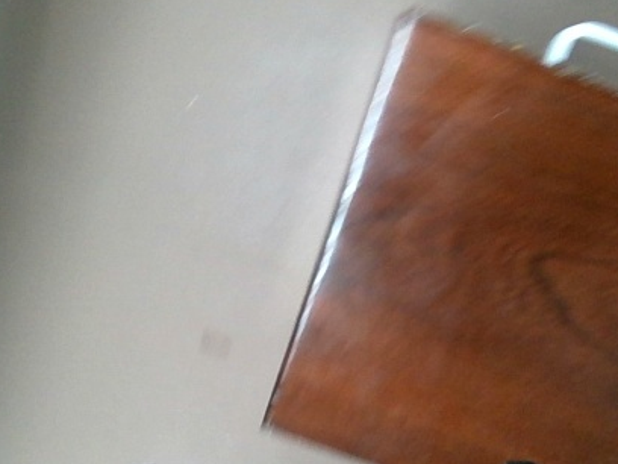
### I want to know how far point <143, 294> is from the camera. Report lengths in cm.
I'd estimate 58.6 centimetres.

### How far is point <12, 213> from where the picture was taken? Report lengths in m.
It's roughly 0.588 metres from the lens.

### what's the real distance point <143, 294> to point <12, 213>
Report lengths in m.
Approximately 0.146 metres.

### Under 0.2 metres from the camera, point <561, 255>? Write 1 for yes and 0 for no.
0

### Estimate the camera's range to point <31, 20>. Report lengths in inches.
Point <31, 20> sits about 21.7 inches away.

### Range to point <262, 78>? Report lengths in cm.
About 53.3 centimetres from the camera.

